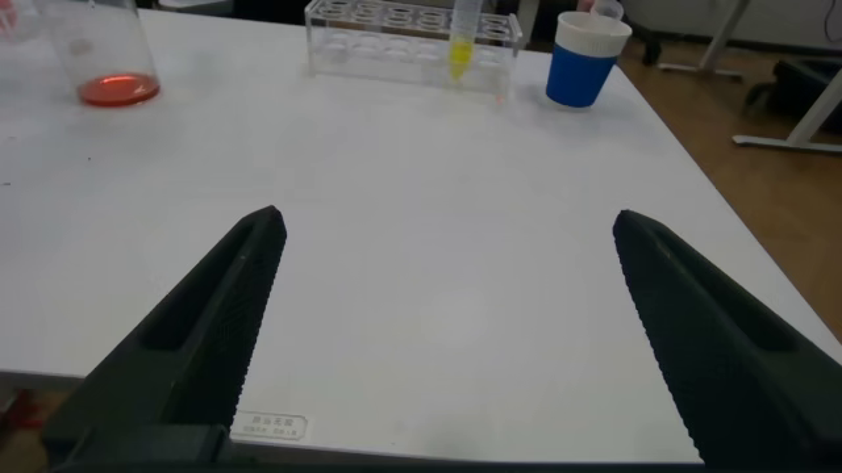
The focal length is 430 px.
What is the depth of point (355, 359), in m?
0.242
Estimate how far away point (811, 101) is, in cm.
219.8
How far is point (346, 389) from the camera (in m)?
0.229
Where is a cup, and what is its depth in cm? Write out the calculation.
Pixel: (592, 34)
Opposite edges: (553, 53), (612, 67)
Size in pixels = √((612 − 553)² + (67 − 53)²) = 61 px
Physical size ≈ 6.4 cm
Depth = focal length × physical size ÷ size in pixels = 430 × 6.4 ÷ 61 = 45.1 cm
